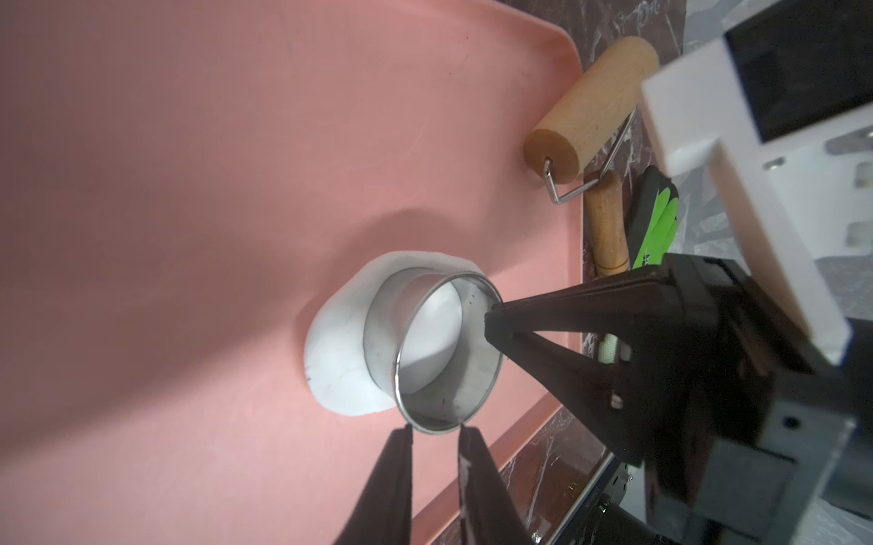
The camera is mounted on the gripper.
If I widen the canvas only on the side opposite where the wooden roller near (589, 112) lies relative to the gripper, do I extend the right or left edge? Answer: left
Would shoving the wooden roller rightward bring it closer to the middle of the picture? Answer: no
